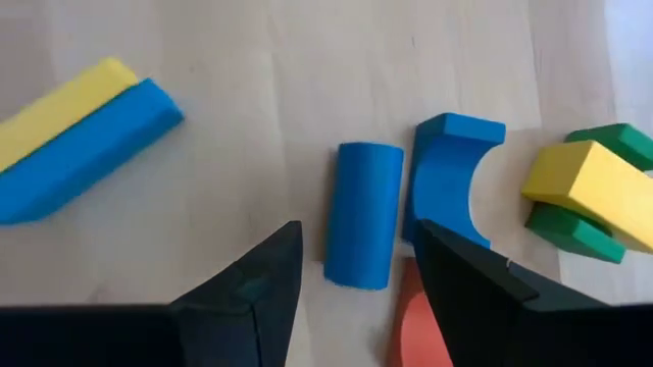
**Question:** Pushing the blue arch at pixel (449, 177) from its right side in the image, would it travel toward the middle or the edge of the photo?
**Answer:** The middle.

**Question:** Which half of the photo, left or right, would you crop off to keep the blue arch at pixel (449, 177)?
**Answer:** Left.

